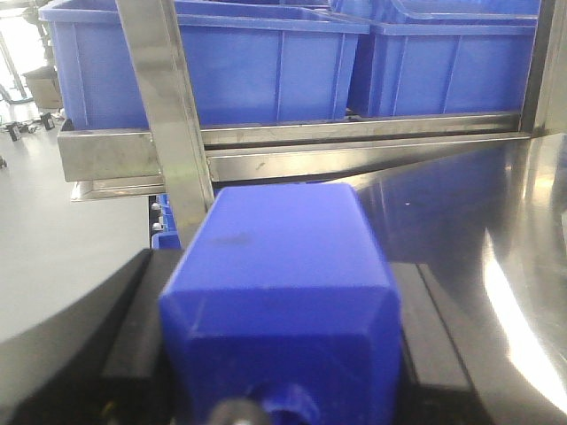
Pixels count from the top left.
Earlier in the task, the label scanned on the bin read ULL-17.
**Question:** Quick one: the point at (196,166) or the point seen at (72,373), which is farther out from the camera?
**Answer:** the point at (196,166)

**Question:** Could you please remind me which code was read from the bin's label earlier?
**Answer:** ULL-17

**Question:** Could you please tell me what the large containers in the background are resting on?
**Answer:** A metal rack

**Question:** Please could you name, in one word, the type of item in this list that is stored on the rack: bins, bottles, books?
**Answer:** Bins

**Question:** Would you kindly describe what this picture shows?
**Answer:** A shiny blue block-like object is seen close up in front of the camera, with a reflective surface beyond it and large plastic bins on a metal frame in the background.

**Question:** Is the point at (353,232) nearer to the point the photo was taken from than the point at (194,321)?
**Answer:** no

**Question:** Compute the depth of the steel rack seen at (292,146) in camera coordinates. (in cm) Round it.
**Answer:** 68 cm

